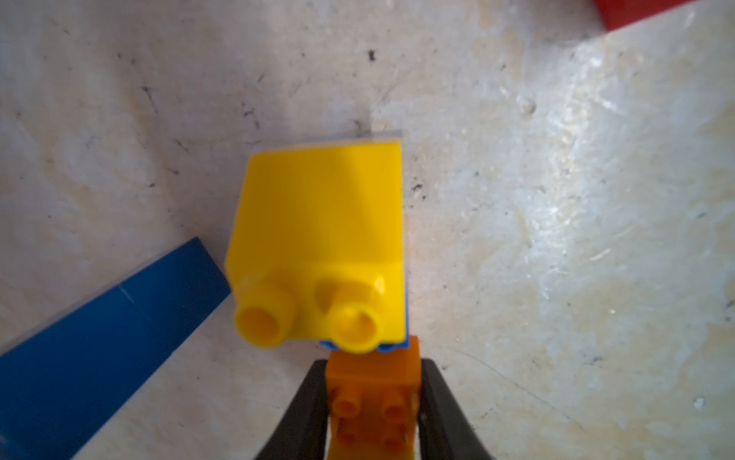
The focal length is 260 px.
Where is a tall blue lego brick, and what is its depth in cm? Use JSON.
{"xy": [75, 371], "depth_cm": 7.5}
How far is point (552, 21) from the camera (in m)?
0.078
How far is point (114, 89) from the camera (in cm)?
10.2
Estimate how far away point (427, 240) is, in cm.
11.0
